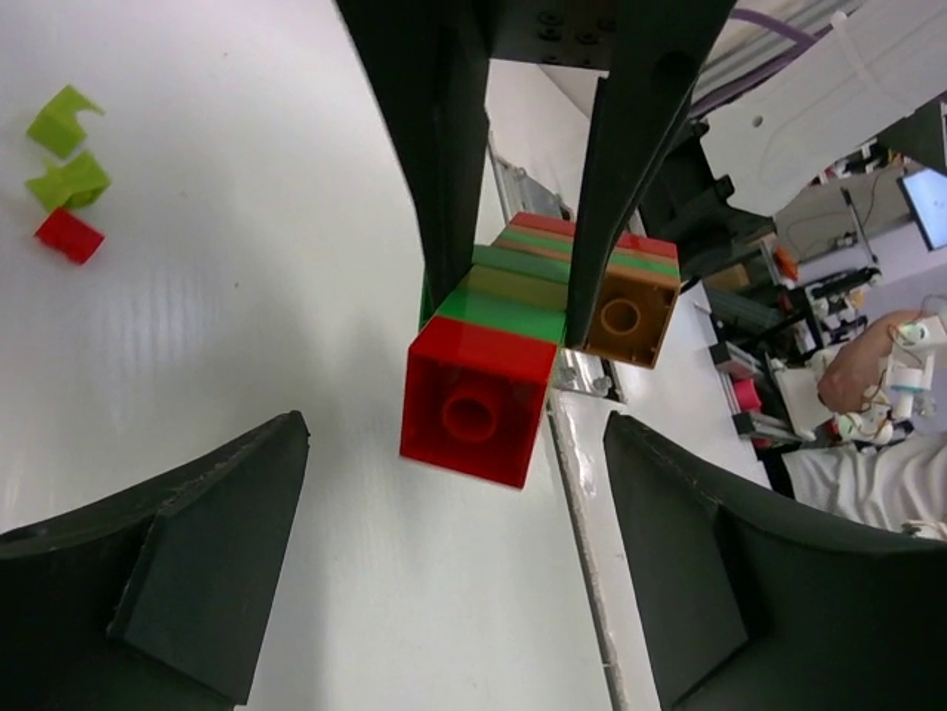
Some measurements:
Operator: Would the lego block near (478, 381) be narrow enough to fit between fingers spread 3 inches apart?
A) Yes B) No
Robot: A) Yes
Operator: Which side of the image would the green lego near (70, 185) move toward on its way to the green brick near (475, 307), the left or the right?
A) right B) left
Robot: A) right
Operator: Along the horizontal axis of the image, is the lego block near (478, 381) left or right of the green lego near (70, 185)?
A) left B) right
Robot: B) right
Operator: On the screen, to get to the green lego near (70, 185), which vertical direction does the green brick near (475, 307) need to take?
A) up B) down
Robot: A) up
